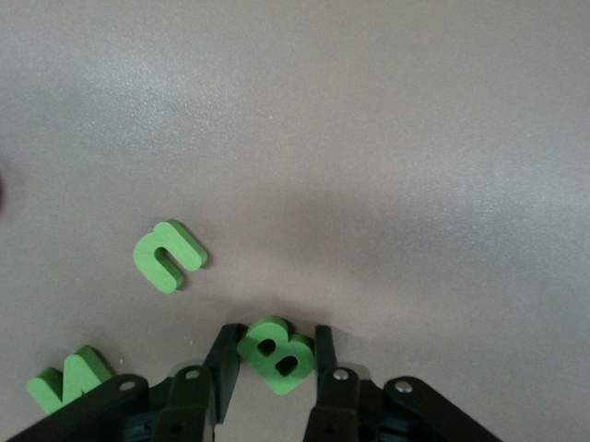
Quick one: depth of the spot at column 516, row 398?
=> 16.0 centimetres.
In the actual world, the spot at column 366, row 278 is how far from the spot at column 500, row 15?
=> 11.6 centimetres.
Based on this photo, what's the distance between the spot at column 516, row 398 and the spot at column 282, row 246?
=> 12.7 centimetres.
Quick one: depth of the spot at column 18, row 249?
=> 15.2 centimetres.
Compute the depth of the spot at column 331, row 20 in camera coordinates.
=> 13.7 centimetres.
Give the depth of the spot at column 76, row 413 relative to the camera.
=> 9.6 centimetres.
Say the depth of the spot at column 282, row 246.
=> 15.1 centimetres.
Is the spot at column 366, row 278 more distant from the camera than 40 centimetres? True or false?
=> False.
